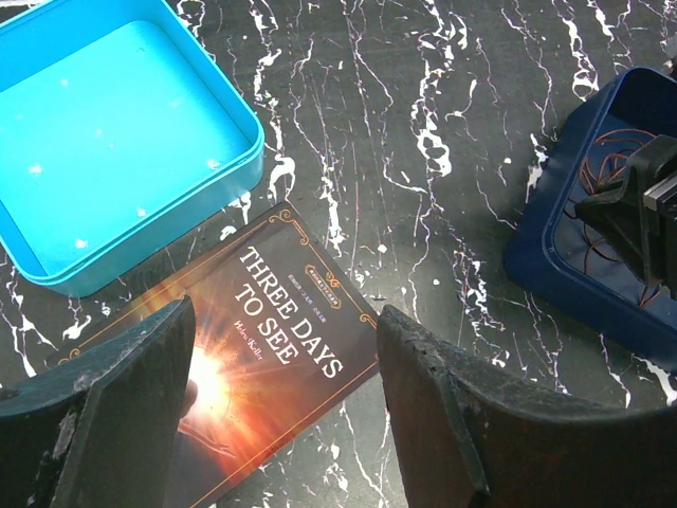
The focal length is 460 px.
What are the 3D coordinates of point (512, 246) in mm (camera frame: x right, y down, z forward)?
(134, -6, 371)

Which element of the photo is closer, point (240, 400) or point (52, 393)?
point (52, 393)

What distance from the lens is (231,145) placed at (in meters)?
0.363

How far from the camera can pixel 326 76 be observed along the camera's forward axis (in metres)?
0.395

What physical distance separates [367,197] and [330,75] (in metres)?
0.114

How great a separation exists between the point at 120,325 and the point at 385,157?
24.5 cm

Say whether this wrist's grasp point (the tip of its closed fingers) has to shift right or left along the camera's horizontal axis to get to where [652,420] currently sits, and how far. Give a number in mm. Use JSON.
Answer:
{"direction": "right", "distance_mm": 47}

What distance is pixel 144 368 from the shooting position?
97 millimetres

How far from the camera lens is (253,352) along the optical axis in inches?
12.47

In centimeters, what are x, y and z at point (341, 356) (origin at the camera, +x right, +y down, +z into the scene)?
(0.1, 7.2, 32.2)

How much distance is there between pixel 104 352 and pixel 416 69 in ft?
1.262

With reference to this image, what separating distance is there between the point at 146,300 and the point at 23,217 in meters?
0.117

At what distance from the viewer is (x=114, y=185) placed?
33.8cm

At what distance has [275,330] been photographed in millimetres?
324

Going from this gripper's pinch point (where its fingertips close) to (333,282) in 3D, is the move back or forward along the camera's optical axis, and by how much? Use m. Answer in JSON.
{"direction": "forward", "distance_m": 0.192}

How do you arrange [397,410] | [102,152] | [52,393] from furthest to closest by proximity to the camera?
[102,152] → [397,410] → [52,393]

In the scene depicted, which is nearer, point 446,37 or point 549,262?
point 549,262

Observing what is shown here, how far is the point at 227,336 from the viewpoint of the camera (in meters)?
0.318

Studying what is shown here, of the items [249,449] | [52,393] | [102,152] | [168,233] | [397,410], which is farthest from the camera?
[102,152]

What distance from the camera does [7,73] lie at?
1.082 feet

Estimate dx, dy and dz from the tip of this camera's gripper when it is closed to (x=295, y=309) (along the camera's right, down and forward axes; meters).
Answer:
(-0.013, 0.021, 0.182)

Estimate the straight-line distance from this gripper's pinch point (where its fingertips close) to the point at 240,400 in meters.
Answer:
0.184

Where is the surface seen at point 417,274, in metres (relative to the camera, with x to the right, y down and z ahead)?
(0.060, 0.016, 0.365)

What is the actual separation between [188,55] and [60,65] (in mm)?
110

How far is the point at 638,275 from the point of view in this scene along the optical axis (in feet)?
1.027

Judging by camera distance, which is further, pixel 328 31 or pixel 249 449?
pixel 328 31

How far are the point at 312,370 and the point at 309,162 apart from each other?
16.5 cm
